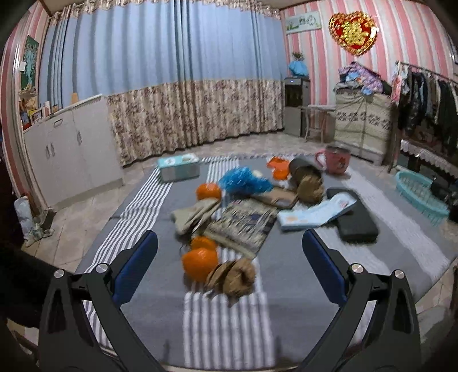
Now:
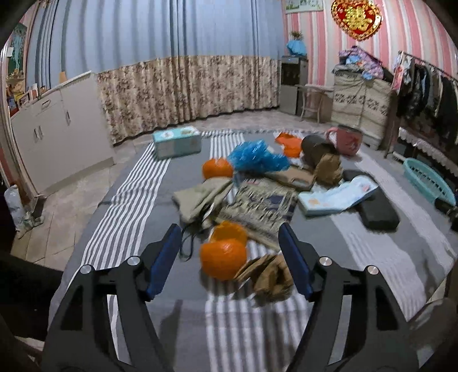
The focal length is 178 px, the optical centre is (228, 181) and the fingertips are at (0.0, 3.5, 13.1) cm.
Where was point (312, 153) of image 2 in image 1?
[295, 175]
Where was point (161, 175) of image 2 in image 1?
[164, 196]
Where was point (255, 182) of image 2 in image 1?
[240, 203]
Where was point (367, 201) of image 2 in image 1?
[344, 216]
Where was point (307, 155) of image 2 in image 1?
[293, 177]
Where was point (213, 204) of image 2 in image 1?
[201, 220]
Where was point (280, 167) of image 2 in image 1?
[264, 189]
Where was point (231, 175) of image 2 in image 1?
[220, 197]
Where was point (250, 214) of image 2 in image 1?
[230, 228]
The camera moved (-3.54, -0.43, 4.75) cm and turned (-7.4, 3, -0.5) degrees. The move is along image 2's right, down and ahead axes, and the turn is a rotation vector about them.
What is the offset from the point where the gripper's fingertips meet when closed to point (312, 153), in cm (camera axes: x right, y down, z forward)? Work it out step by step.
Same point in image 1: (295, 175)
Lens distortion: too large to triangulate
Depth ≈ 30.3 cm
Right of the camera ≈ 15.6 cm
Down from the camera ≈ -5.3 cm
Offset = (right, down, depth) - fingertips = (15.6, -5.3, 30.3) - (0.0, 3.5, 13.1) = (15.6, -8.8, 17.2) cm
Between the fingers? no
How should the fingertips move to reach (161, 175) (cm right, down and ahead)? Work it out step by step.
Same point in image 1: (164, 196)
Lens distortion: small
With the camera's turn undone = (164, 196) rotated by (7.4, -3, 0.5) degrees = (153, 172)
Disparity in x = 153 - 161 = -8 px, too small to triangulate
Depth ≈ 31.6 cm
Right of the camera ≈ -12.6 cm
Down from the camera ≈ -1.2 cm
Offset = (right, down, depth) - fingertips = (-12.6, -1.2, 31.6) - (0.0, 3.5, 13.1) = (-12.6, -4.7, 18.5) cm
Between the fingers? no
